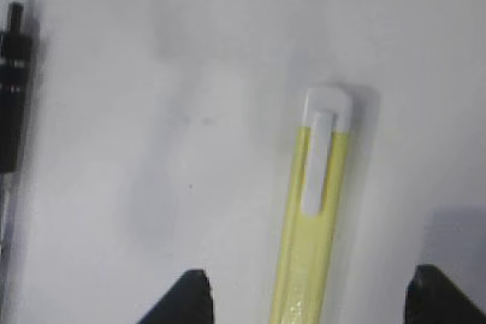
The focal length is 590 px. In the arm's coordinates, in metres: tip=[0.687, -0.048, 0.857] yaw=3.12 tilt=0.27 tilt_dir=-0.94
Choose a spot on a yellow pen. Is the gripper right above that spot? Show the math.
Yellow pen: at (322, 135)
Spot straight below the gripper: (331, 209)
Error right in the image ≈ -0.002 m
Error up in the image ≈ 0.022 m
Image right, in the arm's axes = (cos(yaw), sin(yaw)) = (cos(3.12), sin(3.12)) = (-1.000, 0.022)
Image up, in the arm's axes = (-sin(yaw), cos(yaw)) = (-0.022, -1.000)
Move = error right · image right + error up · image up = -0.002 · (-1.000, 0.022) + 0.022 · (-0.022, -1.000) = (0.002, -0.022) m
Target = tip + move = (0.687, -0.048) + (0.002, -0.022) = (0.689, -0.070) m
Length of the move = √(0.002² + (-0.022)²) = 0.022 m
Lined up (within 0.02 m)? 0.022 ≥ 0.02, so no
